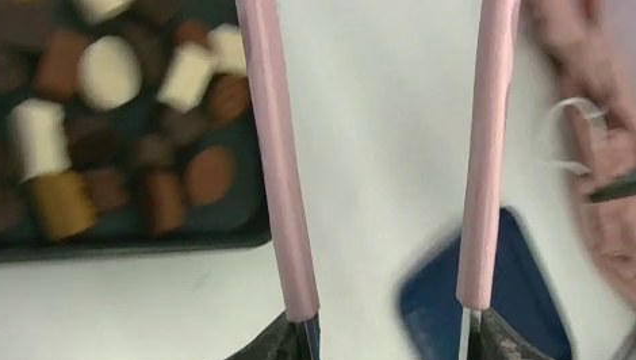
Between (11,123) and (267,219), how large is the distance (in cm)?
14.9

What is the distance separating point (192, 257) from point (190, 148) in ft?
0.212

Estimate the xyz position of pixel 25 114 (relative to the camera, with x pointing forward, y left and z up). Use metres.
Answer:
(0.302, 0.138, 0.030)

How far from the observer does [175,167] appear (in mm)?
346

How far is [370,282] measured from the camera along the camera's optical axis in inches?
16.92

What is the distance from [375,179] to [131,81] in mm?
193

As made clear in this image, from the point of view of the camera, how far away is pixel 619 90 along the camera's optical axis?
62.0 cm

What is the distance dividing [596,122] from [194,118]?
0.469m

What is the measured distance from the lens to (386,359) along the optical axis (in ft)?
1.388

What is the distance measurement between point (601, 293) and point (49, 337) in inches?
22.09

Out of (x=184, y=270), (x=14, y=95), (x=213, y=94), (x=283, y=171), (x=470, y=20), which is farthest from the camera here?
(x=470, y=20)

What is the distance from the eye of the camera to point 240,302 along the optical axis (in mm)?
366

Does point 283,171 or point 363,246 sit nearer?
point 283,171

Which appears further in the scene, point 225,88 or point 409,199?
point 409,199

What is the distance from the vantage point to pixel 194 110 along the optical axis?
36.1 centimetres

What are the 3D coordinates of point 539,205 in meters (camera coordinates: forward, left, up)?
(0.586, -0.231, -0.026)

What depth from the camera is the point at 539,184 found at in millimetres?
594

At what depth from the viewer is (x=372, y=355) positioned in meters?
0.416

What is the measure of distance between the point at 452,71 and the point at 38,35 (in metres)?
0.349

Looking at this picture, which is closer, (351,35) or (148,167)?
(148,167)

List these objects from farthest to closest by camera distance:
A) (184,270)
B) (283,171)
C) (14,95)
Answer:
(184,270) > (14,95) > (283,171)

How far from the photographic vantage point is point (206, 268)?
1.175 feet

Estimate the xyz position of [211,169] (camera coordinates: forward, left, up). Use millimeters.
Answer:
(356, 61, 5)
